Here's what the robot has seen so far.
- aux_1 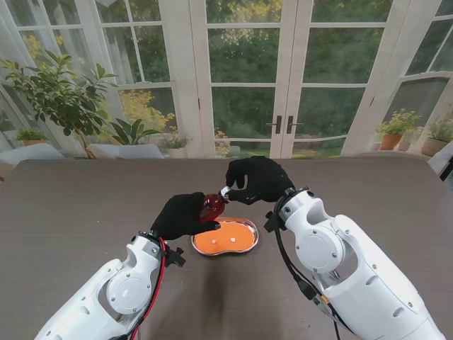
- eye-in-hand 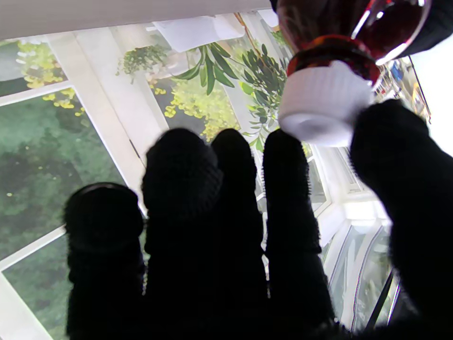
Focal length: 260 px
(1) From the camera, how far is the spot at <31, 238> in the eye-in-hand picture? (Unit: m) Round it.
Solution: 0.37
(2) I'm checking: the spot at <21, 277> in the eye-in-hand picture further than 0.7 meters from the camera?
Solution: no
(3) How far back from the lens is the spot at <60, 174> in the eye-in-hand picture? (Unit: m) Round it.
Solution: 0.40
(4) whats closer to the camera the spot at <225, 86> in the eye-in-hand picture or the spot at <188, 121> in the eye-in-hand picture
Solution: spot at <188, 121> in the eye-in-hand picture
